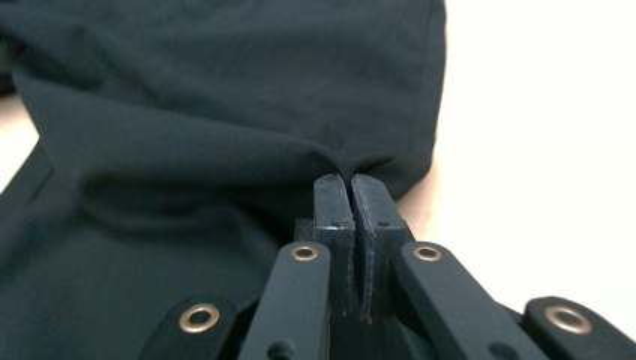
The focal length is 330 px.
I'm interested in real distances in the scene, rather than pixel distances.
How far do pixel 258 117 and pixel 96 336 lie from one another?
13.2cm

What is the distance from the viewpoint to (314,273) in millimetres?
64

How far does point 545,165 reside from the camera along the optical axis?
171 mm

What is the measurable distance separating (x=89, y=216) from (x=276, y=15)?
0.192 meters

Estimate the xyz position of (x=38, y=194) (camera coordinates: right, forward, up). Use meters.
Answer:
(-0.156, 0.181, -0.008)

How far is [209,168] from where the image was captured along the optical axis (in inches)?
6.02

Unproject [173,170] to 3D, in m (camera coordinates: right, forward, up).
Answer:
(-0.070, 0.157, 0.005)

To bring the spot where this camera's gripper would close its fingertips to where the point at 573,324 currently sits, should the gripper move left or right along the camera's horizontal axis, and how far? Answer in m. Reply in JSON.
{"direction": "right", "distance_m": 0.033}

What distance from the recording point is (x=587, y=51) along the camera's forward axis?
0.219 metres

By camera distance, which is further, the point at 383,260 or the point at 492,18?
the point at 492,18

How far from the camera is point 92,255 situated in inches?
6.31

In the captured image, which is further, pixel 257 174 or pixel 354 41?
pixel 354 41

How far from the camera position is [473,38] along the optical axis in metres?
0.239

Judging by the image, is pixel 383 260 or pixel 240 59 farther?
pixel 240 59

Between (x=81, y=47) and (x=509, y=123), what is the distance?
299mm

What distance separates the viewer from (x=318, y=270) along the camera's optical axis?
0.214 feet

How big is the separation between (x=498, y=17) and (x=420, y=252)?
0.258 meters

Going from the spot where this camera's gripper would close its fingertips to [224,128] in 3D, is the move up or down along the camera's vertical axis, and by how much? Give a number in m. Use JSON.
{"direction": "up", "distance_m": 0.033}

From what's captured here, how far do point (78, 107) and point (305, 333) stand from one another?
0.683 ft

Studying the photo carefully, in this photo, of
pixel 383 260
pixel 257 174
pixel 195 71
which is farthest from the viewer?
pixel 195 71

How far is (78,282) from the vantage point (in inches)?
5.83

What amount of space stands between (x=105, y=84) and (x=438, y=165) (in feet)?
0.761

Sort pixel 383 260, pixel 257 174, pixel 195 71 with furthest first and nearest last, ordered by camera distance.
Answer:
pixel 195 71
pixel 257 174
pixel 383 260

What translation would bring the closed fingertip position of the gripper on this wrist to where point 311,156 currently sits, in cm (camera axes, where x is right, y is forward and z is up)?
(-1.1, 2.4, 1.6)

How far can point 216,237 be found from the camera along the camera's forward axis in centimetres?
16.1

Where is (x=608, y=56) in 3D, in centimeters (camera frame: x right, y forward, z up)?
(19.3, 21.5, 8.2)

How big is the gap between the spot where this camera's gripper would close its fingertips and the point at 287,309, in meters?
0.062
